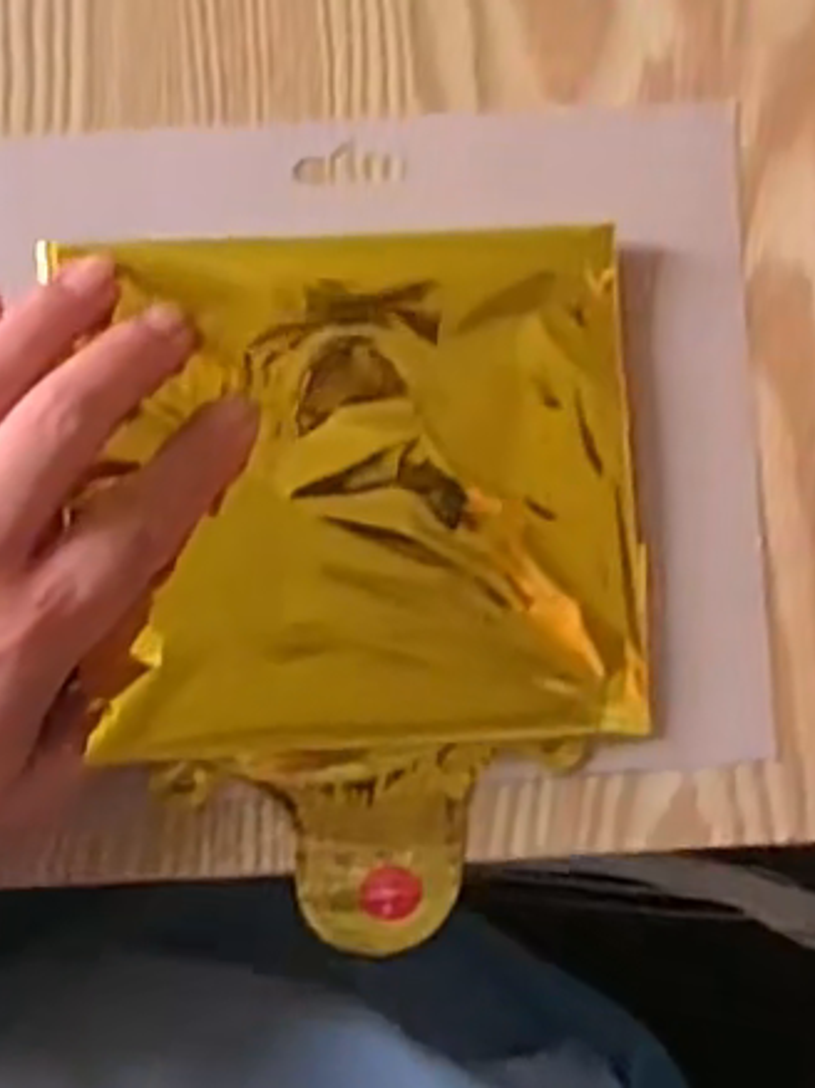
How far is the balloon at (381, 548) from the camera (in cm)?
34.8
